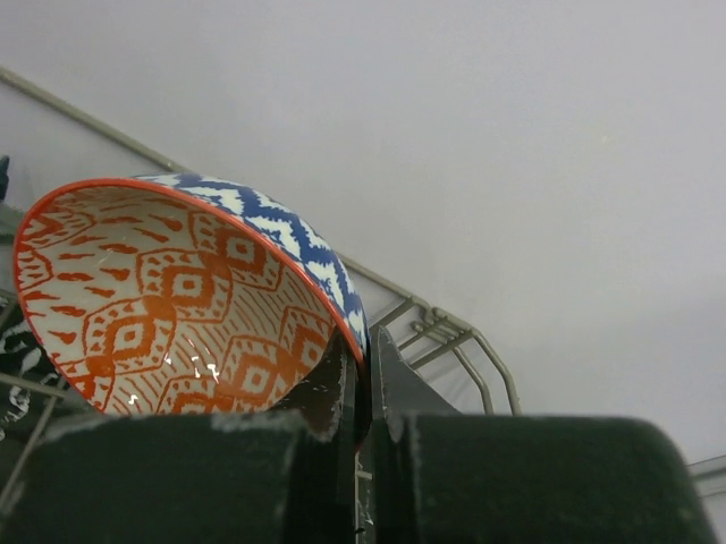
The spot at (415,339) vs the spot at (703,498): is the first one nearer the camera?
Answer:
yep
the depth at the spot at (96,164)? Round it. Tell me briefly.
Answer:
I'd say 20 cm.
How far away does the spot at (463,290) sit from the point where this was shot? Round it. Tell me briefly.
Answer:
The depth is 27 cm.
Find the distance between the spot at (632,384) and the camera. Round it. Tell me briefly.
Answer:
The depth is 37 cm.
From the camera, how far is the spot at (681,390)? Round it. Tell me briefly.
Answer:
Depth: 37 cm.
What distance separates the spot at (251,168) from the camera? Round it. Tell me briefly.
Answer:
I'd estimate 20 cm.
